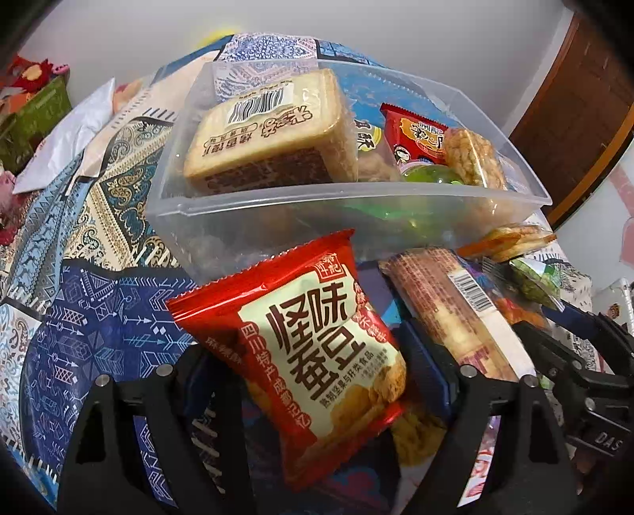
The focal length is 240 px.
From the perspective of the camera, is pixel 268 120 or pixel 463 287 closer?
pixel 268 120

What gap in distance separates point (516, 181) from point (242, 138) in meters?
0.214

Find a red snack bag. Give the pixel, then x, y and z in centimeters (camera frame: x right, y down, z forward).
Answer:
(313, 337), at (-0.2, 3.1, 8.9)

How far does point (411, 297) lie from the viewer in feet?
0.378

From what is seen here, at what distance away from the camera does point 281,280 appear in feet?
0.297

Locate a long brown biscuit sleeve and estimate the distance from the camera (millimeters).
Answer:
[448, 309], 103 millimeters

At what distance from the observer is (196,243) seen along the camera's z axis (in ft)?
0.286

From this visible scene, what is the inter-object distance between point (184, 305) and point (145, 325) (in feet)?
0.204

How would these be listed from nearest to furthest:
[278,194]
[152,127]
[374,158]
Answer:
[278,194], [374,158], [152,127]

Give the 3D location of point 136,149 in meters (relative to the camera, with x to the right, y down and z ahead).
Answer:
(-0.189, -0.111, 0.184)

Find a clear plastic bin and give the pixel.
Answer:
[277, 222]

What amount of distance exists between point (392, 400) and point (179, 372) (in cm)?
8.3

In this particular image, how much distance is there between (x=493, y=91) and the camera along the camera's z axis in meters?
1.107

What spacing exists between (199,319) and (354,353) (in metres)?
0.061

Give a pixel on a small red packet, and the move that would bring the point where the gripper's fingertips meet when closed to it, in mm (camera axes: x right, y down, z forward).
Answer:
(416, 135), offset (87, -141, 53)

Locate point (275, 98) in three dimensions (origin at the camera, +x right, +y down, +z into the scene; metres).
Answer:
(-0.019, -0.069, 0.090)

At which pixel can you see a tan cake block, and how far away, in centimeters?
(270, 131), 8.3 centimeters

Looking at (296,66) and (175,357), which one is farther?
(296,66)

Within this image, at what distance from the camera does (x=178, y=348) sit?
0.341 ft

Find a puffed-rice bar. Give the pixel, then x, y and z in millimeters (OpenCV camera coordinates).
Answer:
[472,159], at (115, -72, 145)

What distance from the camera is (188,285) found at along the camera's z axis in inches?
5.03

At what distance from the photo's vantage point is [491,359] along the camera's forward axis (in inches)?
3.09

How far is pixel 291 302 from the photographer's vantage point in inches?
3.52
